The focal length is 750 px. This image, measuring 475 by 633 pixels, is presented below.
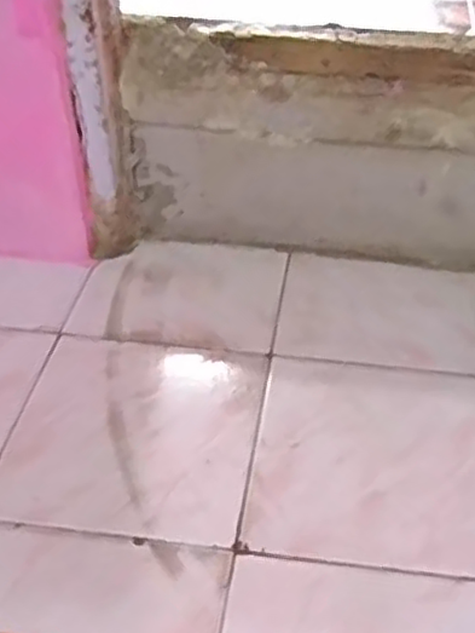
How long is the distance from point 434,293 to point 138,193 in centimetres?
49.0

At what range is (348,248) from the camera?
1183mm

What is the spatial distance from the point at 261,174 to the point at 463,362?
408mm

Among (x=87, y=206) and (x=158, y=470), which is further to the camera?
(x=87, y=206)

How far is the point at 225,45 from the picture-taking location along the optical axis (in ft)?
3.464

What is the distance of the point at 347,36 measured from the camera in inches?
41.56

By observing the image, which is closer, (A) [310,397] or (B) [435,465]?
(B) [435,465]

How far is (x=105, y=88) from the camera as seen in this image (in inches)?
41.13

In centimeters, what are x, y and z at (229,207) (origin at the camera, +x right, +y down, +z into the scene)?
(-1.3, -17.1, 117.5)

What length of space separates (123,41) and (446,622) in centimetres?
85.4

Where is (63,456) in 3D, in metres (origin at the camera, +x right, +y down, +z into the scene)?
(-0.209, 0.169, 0.914)

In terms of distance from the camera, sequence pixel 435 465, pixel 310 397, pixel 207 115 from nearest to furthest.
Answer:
1. pixel 435 465
2. pixel 310 397
3. pixel 207 115

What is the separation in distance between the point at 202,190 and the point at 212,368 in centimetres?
30.4

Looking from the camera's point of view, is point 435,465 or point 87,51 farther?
point 87,51

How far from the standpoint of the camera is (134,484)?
0.882 meters

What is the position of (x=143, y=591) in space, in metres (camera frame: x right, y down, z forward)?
(-0.098, 0.286, 0.786)

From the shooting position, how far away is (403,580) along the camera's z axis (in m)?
0.766

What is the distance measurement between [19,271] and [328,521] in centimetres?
65.5

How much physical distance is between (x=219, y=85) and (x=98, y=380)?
44.2 cm

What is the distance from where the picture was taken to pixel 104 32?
1002 mm

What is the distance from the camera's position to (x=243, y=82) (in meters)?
1.050

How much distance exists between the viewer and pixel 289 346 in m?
1.043

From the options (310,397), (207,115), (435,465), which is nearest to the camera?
(435,465)
